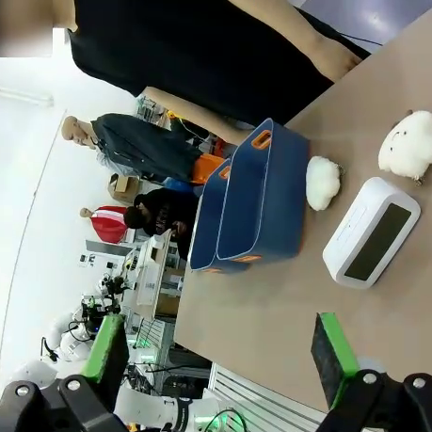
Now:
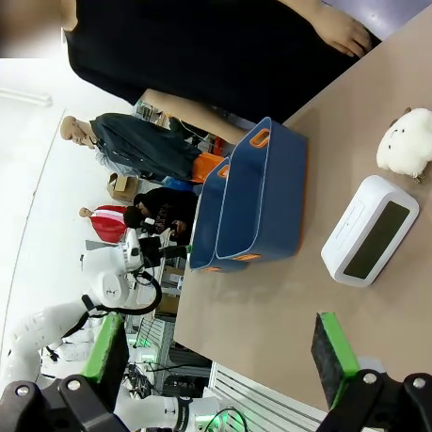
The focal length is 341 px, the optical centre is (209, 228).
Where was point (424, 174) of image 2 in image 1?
[426, 176]
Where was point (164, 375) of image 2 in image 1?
[163, 375]
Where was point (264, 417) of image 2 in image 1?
[264, 418]
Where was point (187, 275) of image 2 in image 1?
[188, 276]
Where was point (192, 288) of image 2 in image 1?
[192, 289]
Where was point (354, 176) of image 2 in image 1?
[355, 178]
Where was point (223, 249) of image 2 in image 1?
[224, 250]
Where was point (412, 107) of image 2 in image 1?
[414, 110]
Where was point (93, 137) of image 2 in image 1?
[94, 138]
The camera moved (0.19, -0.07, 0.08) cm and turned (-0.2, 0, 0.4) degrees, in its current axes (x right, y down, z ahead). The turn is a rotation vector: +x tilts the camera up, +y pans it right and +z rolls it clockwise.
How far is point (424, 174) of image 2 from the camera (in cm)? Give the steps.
Same point in image 1: (426, 176)
Lens distortion: too large to triangulate
Depth ≈ 36.2 cm
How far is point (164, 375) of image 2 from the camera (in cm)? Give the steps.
Same point in image 1: (163, 375)
Lens distortion: too large to triangulate
Depth ≈ 197.4 cm
